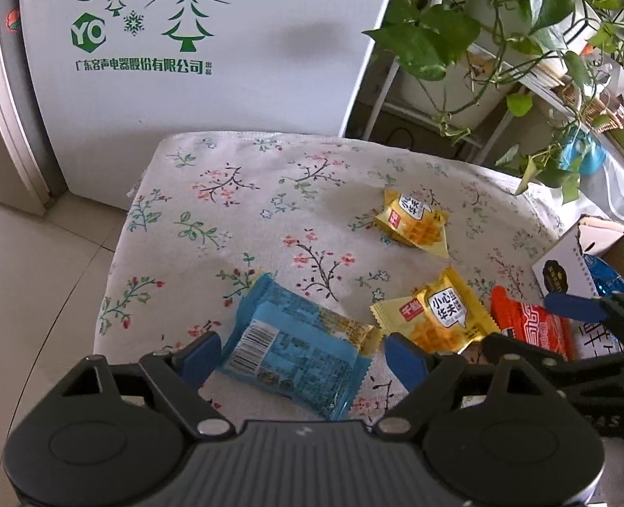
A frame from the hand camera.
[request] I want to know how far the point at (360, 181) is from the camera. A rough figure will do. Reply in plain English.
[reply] About 29 centimetres.
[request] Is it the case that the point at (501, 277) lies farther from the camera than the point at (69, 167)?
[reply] no
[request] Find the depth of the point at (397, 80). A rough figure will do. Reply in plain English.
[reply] 53 centimetres or so.
